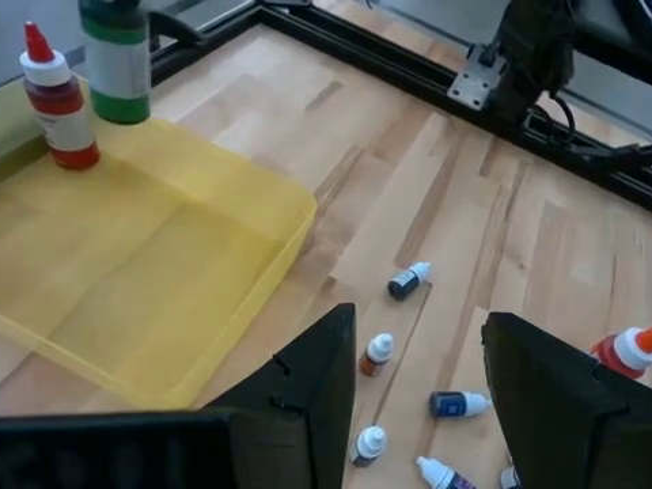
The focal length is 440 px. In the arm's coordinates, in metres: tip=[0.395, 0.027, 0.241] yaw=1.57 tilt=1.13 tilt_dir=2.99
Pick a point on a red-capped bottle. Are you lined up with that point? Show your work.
Red-capped bottle: pixel (50, 83)
Where the gripper would land if it went straight down: below the image
Gap right in the image ≈ -0.229 m
Gap up in the image ≈ 0.247 m
Image right, in the arm's axes = (cos(yaw), sin(yaw)) = (cos(1.57), sin(1.57)) = (0.001, 1.000)
Image up, in the arm's axes = (-sin(yaw), cos(yaw)) = (-1.000, 0.001)
Move = gap right × image right + gap up × image up = -0.229 × (0.001, 1.000) + 0.247 × (-1.000, 0.001) = (-0.247, -0.229) m
Target = tip + move = (0.395, 0.027) + (-0.247, -0.229) = (0.148, -0.202) m
Distance to move = √((-0.247)² + (-0.229)²) = 0.337 m
Lined up (within 0.02 m)? 0.337 ≥ 0.02, so no
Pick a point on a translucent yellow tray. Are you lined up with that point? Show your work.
Translucent yellow tray: pixel (124, 262)
Where the gripper would land if it went straight down: below the image
Gap right in the image ≈ -0.158 m
Gap up in the image ≈ 0.166 m
Image right, in the arm's axes = (cos(yaw), sin(yaw)) = (cos(1.57), sin(1.57)) = (0.001, 1.000)
Image up, in the arm's axes = (-sin(yaw), cos(yaw)) = (-1.000, 0.001)
Move = gap right × image right + gap up × image up = -0.158 × (0.001, 1.000) + 0.166 × (-1.000, 0.001) = (-0.166, -0.158) m
Target = tip + move = (0.395, 0.027) + (-0.166, -0.158) = (0.229, -0.131) m
Distance to move = √((-0.166)² + (-0.158)²) = 0.229 m
Lined up (within 0.02 m)? 0.229 ≥ 0.02, so no
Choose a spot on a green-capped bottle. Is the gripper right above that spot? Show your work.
Green-capped bottle: pixel (114, 19)
Where the gripper would land if it went straight down: below the image
Gap right in the image ≈ -0.158 m
Gap up in the image ≈ 0.202 m
Image right, in the arm's axes = (cos(yaw), sin(yaw)) = (cos(1.57), sin(1.57)) = (0.001, 1.000)
Image up, in the arm's axes = (-sin(yaw), cos(yaw)) = (-1.000, 0.001)
Move = gap right × image right + gap up × image up = -0.158 × (0.001, 1.000) + 0.202 × (-1.000, 0.001) = (-0.202, -0.158) m
Target = tip + move = (0.395, 0.027) + (-0.202, -0.158) = (0.193, -0.131) m
Distance to move = √((-0.202)² + (-0.158)²) = 0.256 m
Lined up (within 0.02 m)? 0.256 ≥ 0.02, so no
